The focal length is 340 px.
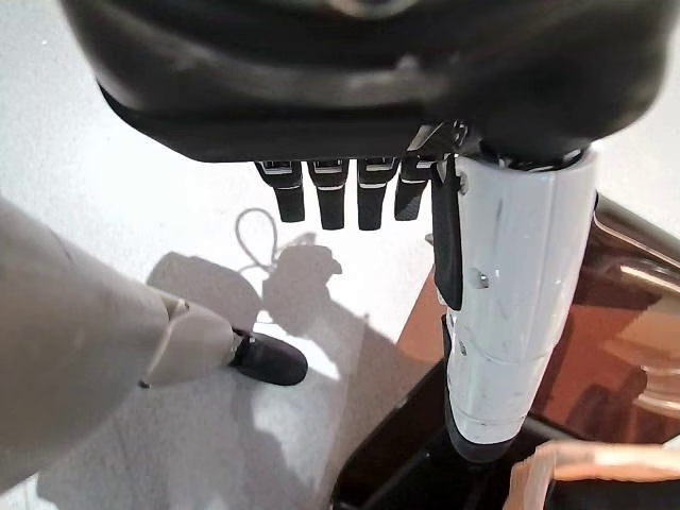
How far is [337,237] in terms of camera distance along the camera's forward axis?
59.1cm

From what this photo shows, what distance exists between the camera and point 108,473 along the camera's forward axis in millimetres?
449

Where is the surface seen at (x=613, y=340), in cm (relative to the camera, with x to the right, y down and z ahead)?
(37.8, 13.0, 49.0)

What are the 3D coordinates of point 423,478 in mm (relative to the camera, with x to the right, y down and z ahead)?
(70, 216, 324)

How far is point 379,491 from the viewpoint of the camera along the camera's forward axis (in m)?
0.36

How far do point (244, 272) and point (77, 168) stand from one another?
0.31 metres

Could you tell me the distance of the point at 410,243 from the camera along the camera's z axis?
618 millimetres

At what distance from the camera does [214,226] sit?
555 mm

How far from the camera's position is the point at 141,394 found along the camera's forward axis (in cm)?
48.1

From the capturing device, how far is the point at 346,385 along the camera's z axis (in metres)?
0.53

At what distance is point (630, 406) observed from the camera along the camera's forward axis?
47.2 centimetres

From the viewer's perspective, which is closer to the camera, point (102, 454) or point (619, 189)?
point (102, 454)

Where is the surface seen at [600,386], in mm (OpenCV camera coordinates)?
(369, 200, 503)

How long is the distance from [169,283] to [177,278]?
1.3cm

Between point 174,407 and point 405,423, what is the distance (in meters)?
0.32

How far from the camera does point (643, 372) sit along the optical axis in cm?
46.1

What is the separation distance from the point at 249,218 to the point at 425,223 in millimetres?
314

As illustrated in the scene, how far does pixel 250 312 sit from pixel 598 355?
524mm

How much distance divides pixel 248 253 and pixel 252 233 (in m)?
0.04
